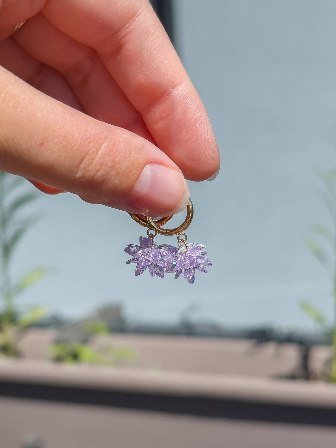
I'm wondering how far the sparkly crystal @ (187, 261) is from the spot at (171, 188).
2.0 centimetres

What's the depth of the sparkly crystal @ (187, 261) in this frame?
16.3 centimetres

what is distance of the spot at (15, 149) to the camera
14.3 centimetres

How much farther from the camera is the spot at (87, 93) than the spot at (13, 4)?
3.8 centimetres

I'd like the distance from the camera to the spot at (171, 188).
15.8 centimetres

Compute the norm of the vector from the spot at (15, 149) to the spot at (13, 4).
5.3 centimetres

